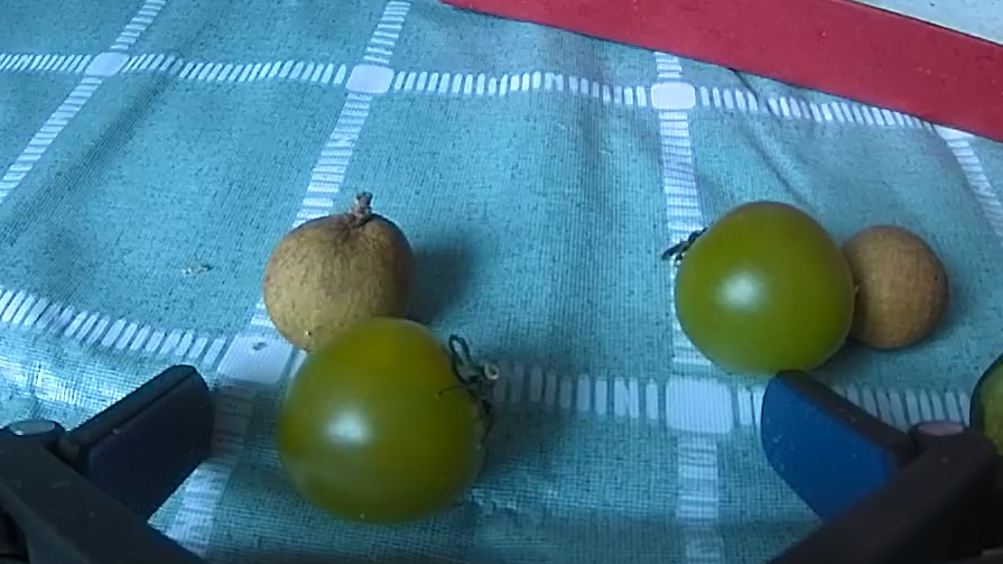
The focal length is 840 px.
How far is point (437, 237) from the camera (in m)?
0.194
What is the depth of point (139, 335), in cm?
16.7
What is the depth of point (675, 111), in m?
0.233
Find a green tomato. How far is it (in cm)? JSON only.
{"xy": [378, 431], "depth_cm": 12.1}
